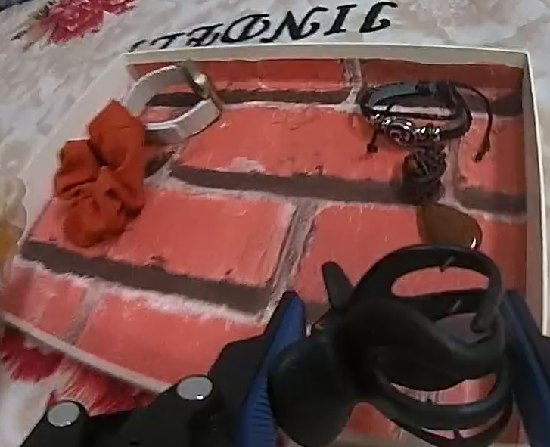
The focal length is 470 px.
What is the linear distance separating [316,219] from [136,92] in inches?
7.24

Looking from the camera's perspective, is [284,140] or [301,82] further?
[301,82]

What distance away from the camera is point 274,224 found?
0.260 m

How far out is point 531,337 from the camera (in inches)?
3.21

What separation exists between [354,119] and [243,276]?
12.7cm

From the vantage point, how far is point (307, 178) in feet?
0.900

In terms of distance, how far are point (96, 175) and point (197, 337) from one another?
0.124 meters

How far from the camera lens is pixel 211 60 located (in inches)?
13.74

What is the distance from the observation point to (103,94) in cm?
36.7

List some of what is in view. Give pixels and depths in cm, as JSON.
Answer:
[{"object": "black clip", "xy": [405, 347], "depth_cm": 8.2}]

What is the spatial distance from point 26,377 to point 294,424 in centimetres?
22.8

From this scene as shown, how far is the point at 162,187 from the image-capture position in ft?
0.997

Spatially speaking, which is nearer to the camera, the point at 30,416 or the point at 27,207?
the point at 30,416

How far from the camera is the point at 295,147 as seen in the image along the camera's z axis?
29.3 centimetres

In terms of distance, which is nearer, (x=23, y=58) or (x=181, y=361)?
(x=181, y=361)

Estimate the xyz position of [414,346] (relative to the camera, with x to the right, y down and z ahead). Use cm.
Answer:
(2.4, 2.3, 8.0)

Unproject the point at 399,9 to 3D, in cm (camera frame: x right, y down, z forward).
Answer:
(10.5, -19.1, 37.4)

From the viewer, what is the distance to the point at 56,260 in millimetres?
290
